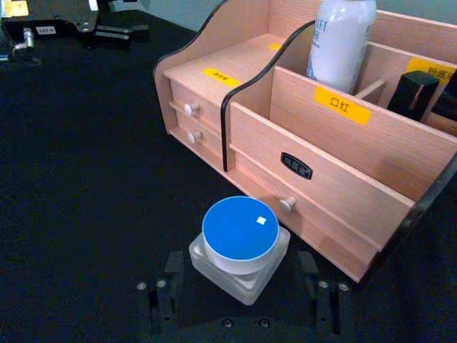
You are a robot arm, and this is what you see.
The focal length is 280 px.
> closest to cam between the watermelon frost at pixel (x=240, y=231) and the drawer knob at pixel (x=287, y=204)?
the watermelon frost
> need width of the watermelon frost at pixel (x=240, y=231)
Answer in inches.
2.7 inches
> Pick the farther one: the facial cleanser at pixel (x=342, y=39) or the table at pixel (x=86, y=179).
the table
